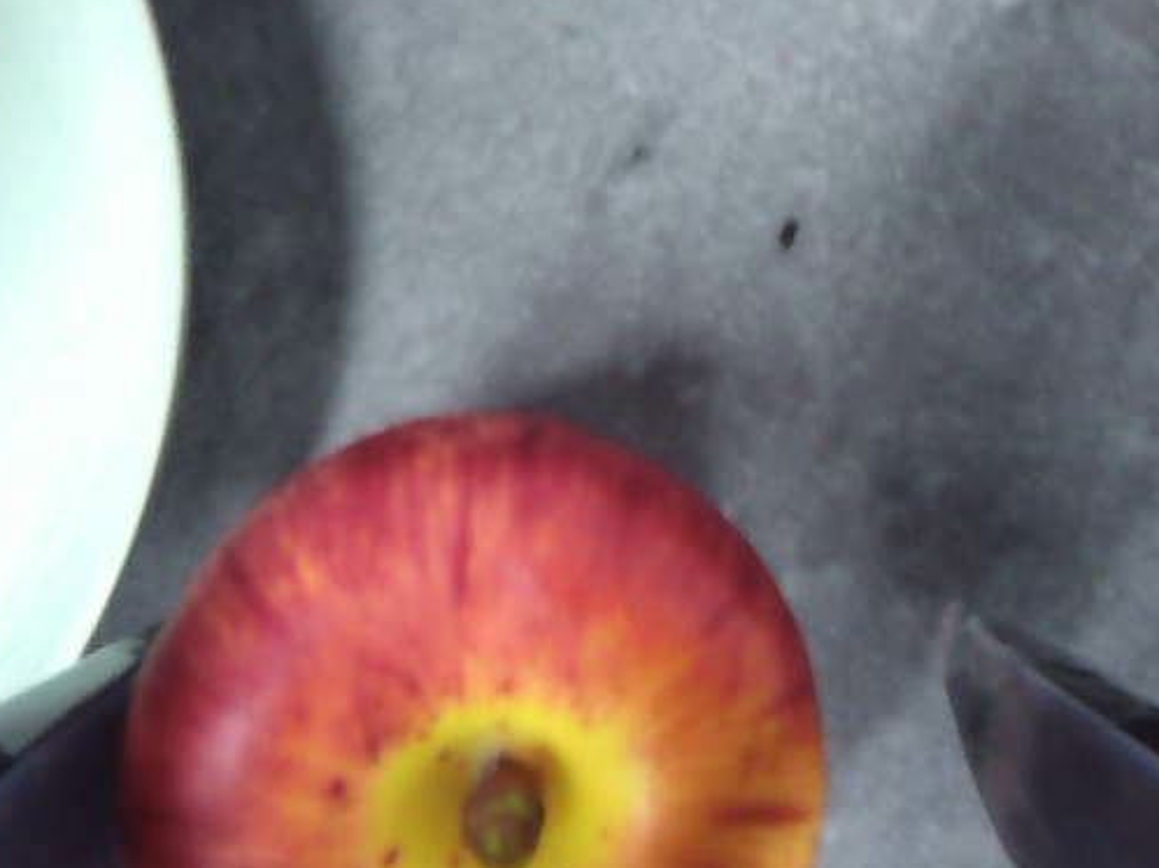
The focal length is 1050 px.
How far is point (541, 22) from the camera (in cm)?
15.4
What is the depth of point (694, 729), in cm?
9.2
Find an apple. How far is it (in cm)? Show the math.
Pixel: (480, 692)
Opposite edges: (133, 703), (815, 703)
Apparent span = 815 - 133 = 682 px
Actual span ≈ 6.3 cm
Depth = focal length · actual span / apparent span = 1050 · 6.3 / 682 = 9.7 cm
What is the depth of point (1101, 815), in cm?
10.2
